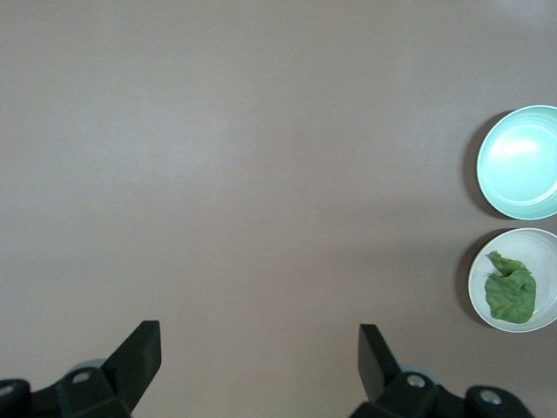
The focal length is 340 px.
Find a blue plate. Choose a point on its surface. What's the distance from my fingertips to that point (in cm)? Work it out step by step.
Where the fingertips would meet: at (260, 340), depth ≈ 16.4 cm
Blue plate: at (517, 157), depth ≈ 60.1 cm
Forward = object depth - fingertip depth = 60.1 - 16.4 = 43.7 cm
Right of the fingertips ≈ 43.5 cm
Down from the fingertips ≈ -16.2 cm
Distance = √(forward² + right² + down²) = √(43.7² + 43.5² + (-16.2)²) = 63.8 cm
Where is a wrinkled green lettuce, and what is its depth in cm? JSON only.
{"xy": [509, 289], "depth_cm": 61.3}
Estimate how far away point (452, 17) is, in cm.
57.9
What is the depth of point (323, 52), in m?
0.588
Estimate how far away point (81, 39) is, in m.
0.589
